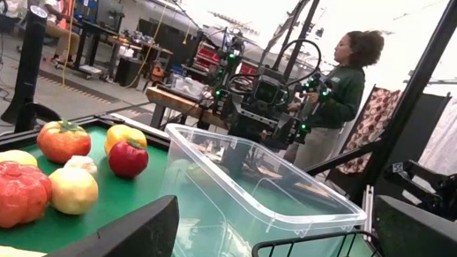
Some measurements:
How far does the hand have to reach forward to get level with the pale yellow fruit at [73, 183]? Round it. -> 23 cm.
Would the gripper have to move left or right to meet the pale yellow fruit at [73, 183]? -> Left.
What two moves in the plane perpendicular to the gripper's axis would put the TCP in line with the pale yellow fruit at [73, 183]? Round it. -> Left: 24 cm, then down: 10 cm.
